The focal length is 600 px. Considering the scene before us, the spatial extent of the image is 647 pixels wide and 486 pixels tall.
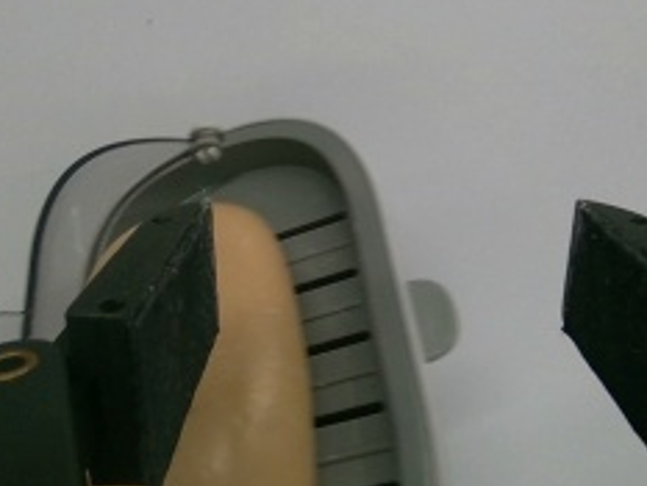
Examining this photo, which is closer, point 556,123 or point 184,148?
point 184,148

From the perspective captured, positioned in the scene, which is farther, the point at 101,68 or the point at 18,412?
the point at 101,68

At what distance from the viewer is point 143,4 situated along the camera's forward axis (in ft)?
0.825

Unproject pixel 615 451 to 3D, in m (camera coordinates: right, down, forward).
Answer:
(0.086, 0.061, 0.179)

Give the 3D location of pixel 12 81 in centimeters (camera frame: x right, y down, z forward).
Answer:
(-11.8, -6.1, 22.5)

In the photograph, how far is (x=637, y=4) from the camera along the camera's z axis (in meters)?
0.281

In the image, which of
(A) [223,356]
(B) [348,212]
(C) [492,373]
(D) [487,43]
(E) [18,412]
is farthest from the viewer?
(D) [487,43]

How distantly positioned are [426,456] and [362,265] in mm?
48

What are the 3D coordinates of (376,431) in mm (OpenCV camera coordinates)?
(12, 42, 138)

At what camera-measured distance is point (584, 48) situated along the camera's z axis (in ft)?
0.860

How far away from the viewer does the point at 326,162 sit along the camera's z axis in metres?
0.166

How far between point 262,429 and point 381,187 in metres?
0.111

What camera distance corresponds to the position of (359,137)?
22.7 cm

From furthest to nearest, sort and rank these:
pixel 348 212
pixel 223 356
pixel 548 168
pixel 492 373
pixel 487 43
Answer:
1. pixel 487 43
2. pixel 548 168
3. pixel 492 373
4. pixel 348 212
5. pixel 223 356

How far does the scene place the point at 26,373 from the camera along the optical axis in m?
0.066

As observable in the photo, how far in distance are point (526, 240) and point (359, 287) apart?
0.086 meters

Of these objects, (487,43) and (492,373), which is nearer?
(492,373)

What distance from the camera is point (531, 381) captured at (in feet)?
0.614

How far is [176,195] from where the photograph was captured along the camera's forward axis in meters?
0.169

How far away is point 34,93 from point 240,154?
107 mm

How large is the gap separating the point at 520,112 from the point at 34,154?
18.5cm

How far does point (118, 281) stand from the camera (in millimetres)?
76

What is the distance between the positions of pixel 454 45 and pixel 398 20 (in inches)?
1.06
